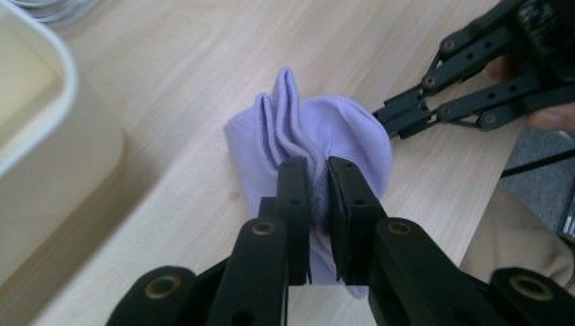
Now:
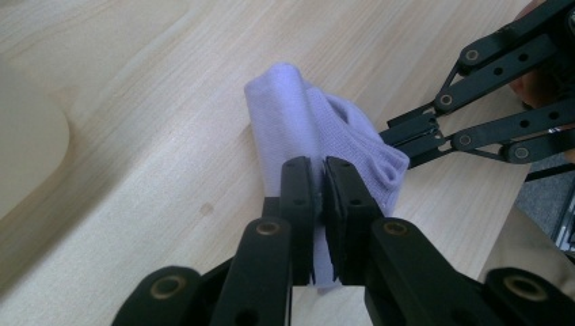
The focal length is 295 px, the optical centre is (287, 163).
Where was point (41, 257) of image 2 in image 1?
[106, 237]
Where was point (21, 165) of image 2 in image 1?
[95, 162]
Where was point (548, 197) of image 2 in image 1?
[553, 189]
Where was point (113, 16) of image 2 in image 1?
[151, 42]
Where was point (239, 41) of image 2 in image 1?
[253, 56]
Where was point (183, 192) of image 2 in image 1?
[215, 182]
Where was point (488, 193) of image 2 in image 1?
[474, 176]
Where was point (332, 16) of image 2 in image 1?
[331, 31]
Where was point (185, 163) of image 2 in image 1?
[214, 159]
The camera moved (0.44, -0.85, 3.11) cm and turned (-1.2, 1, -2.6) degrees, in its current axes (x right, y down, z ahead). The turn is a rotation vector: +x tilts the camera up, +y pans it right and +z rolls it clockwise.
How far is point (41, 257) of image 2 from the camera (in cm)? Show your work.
Same point in image 1: (106, 237)
Lens distortion: small
Corrected for the turn = (106, 237) rotated by (1.2, -1, 2.6) degrees = (97, 223)
Parallax in x = 97 - 41 = 56 px
Pixels from centre = 97 - 287 = -190 px
Depth = (focal length * move right - pixels from centre * move ahead) / parallax = (295 * 0.44 - (-190) * 3.11) / 56 = (129.8 - (-590.9)) / 56 = 720.7 / 56 = 12.9 cm
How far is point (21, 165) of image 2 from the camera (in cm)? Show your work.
Same point in image 1: (95, 162)
Lens distortion: small
Corrected for the turn = (95, 162) rotated by (1.2, -1, 2.6) degrees = (88, 147)
Parallax in x = 88 - 21 = 67 px
Pixels from centre = 88 - 287 = -199 px
Depth = (focal length * move right - pixels from centre * move ahead) / parallax = (295 * 0.44 - (-199) * 3.11) / 67 = (129.8 - (-618.89)) / 67 = 748.69 / 67 = 11.2 cm
